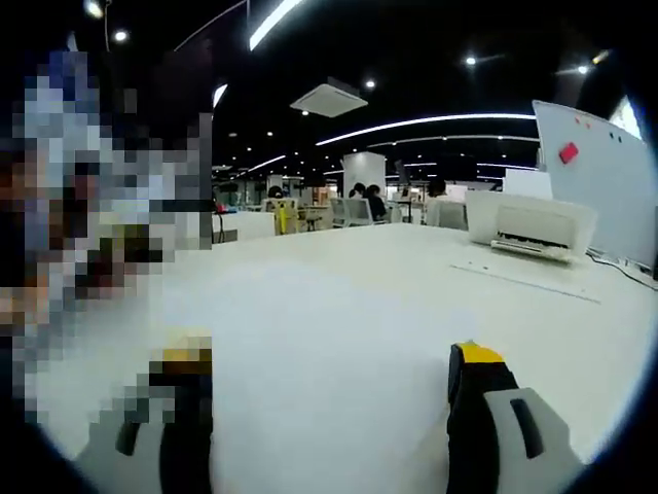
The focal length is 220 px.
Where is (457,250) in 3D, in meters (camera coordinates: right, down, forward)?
(0.279, 0.002, 0.417)

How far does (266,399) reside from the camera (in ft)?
0.293

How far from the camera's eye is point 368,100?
312.1cm

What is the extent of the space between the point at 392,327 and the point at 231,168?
5.442m

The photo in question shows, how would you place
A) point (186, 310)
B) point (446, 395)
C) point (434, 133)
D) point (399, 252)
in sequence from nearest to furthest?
point (446, 395) → point (186, 310) → point (399, 252) → point (434, 133)

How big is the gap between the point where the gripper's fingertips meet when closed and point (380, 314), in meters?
0.062

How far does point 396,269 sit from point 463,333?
17.0 cm

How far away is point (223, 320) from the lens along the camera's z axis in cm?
16.5

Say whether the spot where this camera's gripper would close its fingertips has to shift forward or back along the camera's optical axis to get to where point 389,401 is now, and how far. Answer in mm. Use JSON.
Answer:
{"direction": "back", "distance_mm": 40}

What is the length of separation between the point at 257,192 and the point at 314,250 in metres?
4.967

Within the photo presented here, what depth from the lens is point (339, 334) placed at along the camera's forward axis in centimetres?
15.2

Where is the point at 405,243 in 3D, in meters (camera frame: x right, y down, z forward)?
(0.179, -0.014, 0.490)

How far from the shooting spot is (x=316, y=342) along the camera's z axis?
143 mm

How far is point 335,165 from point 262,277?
567.3 centimetres

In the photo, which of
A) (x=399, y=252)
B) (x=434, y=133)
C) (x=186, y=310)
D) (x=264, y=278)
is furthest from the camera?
(x=434, y=133)

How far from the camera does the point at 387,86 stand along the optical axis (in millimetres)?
2634

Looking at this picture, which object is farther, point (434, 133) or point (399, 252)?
point (434, 133)

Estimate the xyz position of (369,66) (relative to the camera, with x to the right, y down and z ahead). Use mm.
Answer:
(546, -2512, 2136)

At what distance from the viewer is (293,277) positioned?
0.904 feet

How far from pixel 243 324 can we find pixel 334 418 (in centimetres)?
11.1

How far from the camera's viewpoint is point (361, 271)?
0.299 meters

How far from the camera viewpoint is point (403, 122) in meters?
3.672

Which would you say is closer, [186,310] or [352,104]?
[186,310]

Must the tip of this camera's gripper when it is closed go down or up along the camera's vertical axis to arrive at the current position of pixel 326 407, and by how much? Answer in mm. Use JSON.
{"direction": "down", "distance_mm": 23}

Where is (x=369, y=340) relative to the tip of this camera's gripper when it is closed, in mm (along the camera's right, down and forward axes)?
(17, 10, 16)

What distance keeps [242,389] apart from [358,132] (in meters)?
5.143

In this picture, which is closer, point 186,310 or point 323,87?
point 186,310
